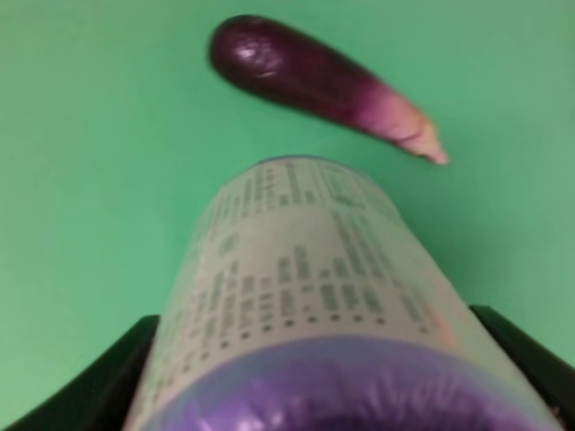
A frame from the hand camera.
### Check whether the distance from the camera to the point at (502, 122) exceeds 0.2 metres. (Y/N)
Y.

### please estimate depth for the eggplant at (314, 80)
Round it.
0.32 metres.

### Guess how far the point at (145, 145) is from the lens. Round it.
0.33 metres.

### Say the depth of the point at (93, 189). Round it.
0.32 metres.

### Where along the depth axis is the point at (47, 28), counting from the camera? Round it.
0.32 metres.

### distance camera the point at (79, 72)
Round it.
0.32 metres.

